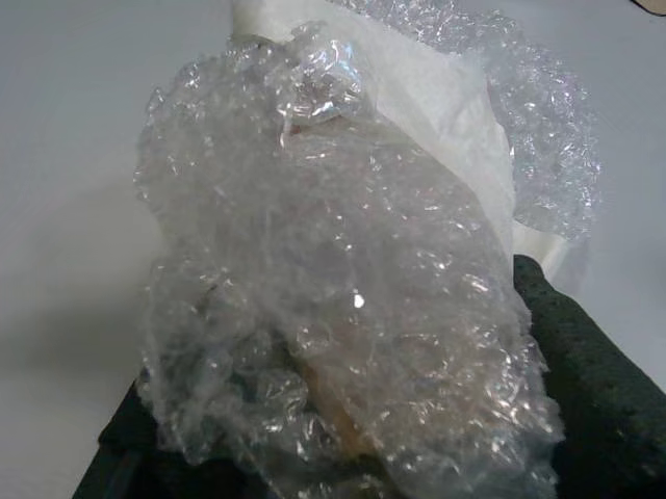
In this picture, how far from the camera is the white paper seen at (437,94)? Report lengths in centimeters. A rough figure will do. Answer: 10 cm from the camera.
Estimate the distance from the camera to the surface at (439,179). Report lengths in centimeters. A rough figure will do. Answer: It's about 7 cm away.
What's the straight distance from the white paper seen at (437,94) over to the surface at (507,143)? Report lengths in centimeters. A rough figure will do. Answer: It comes to 3 cm.
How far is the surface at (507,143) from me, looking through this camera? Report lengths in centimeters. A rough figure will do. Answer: Depth: 11 cm.
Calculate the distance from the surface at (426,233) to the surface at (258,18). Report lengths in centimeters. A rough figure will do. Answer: 5 cm or so.
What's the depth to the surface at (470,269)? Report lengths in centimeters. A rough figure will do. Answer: Looks like 7 cm.
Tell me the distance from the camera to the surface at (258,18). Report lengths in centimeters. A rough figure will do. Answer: About 8 cm.
